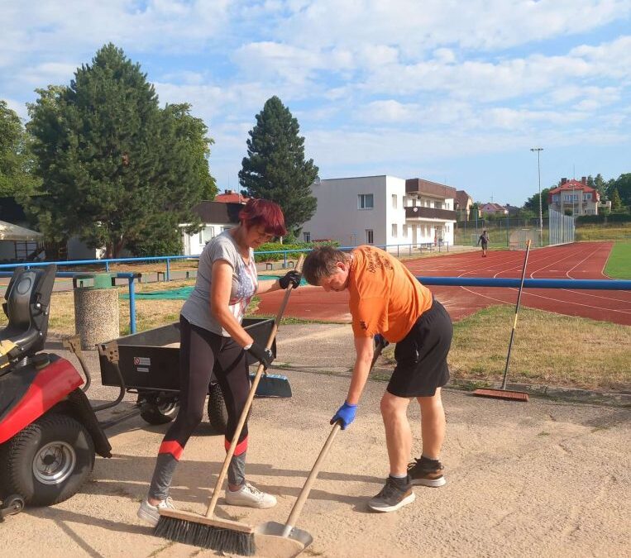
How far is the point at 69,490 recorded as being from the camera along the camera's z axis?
3.61m

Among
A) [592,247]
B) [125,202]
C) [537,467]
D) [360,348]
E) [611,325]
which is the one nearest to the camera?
[360,348]

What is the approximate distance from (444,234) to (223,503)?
68.4 metres

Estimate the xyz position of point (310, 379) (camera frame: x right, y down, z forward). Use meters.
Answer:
(-0.05, 1.08, 6.50)

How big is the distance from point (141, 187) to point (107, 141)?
111 inches

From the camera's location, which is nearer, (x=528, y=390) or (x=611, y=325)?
(x=528, y=390)

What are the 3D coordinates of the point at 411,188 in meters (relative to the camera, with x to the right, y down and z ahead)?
(9.36, -8.79, 58.88)

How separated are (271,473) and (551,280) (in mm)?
3601

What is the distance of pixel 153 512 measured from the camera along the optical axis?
3275 millimetres

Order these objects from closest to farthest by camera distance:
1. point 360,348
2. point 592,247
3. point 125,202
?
point 360,348, point 125,202, point 592,247

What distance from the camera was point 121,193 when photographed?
30.7 m

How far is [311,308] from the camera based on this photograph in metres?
13.1

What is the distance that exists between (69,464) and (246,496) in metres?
1.11

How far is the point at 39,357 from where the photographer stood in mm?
3617

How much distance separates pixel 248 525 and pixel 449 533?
1.05m

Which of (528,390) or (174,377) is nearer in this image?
(174,377)

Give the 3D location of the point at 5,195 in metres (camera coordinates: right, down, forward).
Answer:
(-26.38, -7.10, 51.34)

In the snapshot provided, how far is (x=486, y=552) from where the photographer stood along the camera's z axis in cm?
296

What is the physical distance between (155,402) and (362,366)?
221cm

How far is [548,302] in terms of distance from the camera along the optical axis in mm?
14828

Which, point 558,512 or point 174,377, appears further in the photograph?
point 174,377

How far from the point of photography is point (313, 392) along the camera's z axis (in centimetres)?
597

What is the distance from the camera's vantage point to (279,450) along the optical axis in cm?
445
